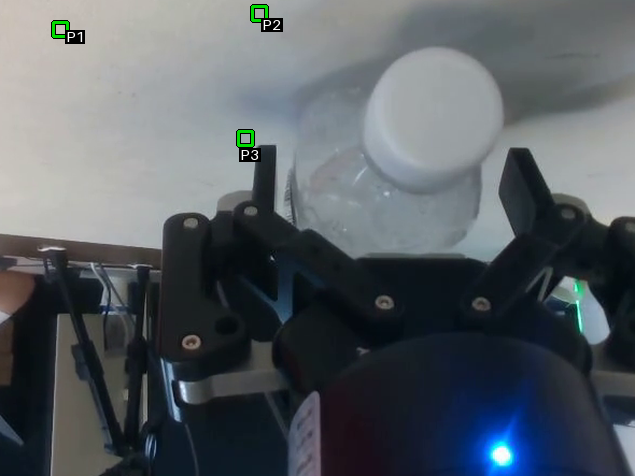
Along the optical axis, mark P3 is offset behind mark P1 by 0.101 meters.
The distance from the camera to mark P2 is 0.173 meters.
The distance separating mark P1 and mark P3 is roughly 0.109 meters.
